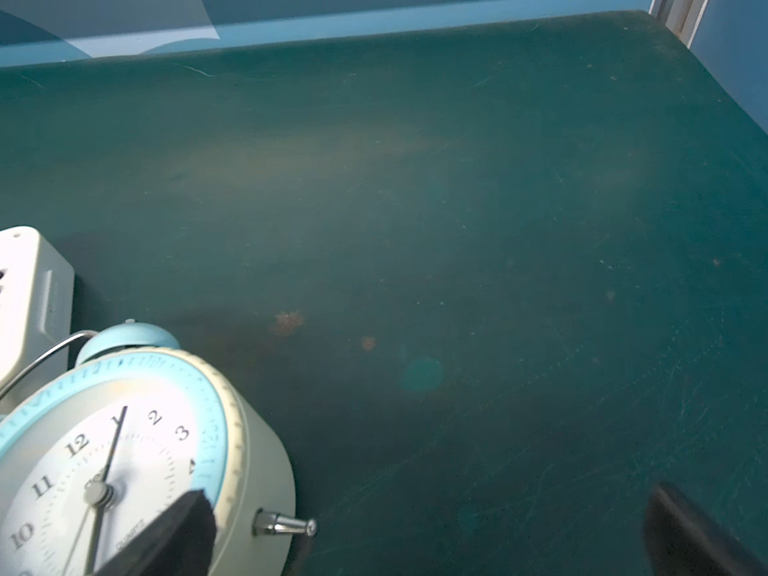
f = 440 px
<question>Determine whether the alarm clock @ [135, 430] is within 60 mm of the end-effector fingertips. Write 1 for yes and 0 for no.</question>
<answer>0</answer>
